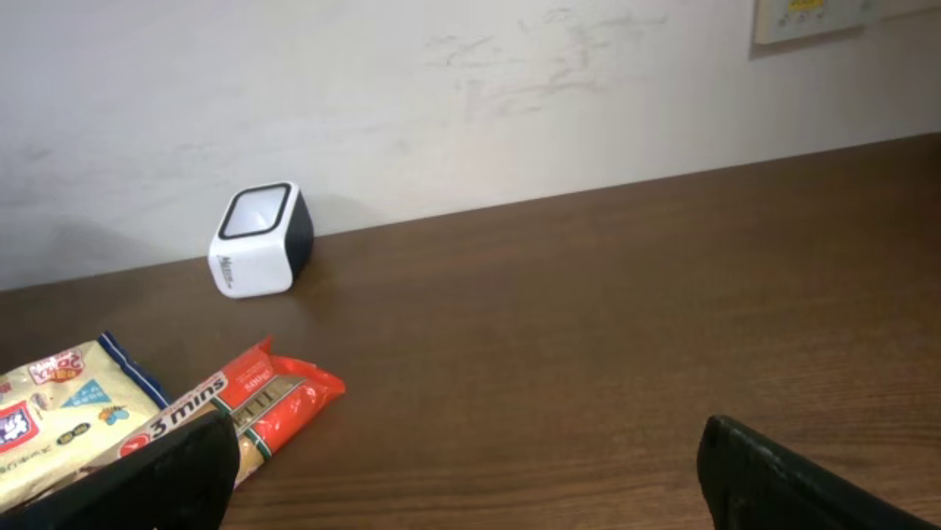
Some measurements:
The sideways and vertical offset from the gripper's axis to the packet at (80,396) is 30.1 centimetres to the left and 17.5 centimetres down.
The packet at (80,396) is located 41.0 centimetres from the end effector's fingertips.
